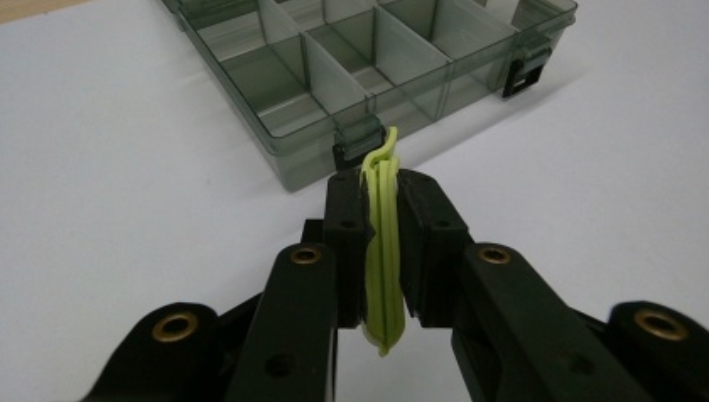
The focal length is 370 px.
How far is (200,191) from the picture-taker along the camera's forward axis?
0.186 m

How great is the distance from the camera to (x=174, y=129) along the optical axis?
0.212 m

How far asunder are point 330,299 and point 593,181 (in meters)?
0.184

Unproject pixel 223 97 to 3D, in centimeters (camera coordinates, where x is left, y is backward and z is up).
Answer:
(8.1, -22.6, 6.4)

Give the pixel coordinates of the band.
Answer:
(382, 244)

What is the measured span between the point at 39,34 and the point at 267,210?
242mm

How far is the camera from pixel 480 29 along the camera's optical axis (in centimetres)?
21.5

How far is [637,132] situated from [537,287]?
204 millimetres

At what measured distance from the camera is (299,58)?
0.205 m

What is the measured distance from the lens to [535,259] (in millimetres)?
165

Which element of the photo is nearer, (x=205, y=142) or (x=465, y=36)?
(x=205, y=142)

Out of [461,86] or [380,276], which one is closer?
[380,276]

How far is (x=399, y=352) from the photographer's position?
143 mm

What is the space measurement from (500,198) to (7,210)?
245 millimetres

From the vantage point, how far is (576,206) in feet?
0.593

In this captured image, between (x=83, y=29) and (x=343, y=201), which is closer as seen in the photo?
(x=343, y=201)

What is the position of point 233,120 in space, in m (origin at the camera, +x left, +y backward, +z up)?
(0.071, -0.215, 0.047)

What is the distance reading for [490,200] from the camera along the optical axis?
0.600ft
